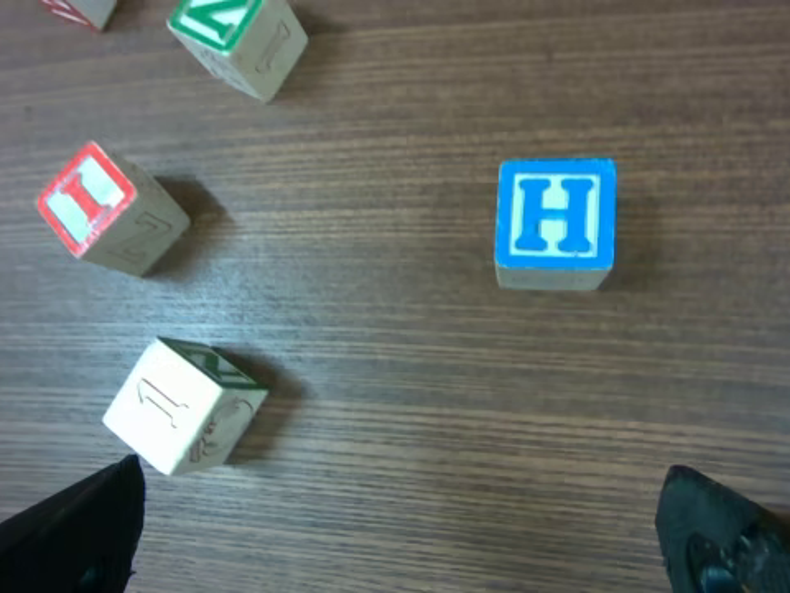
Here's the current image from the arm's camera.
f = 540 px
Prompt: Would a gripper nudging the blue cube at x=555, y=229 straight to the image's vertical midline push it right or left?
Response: left

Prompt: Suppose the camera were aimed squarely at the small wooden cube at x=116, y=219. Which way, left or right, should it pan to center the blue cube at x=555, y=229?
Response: right

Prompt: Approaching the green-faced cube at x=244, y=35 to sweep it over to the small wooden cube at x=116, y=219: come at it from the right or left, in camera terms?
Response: right

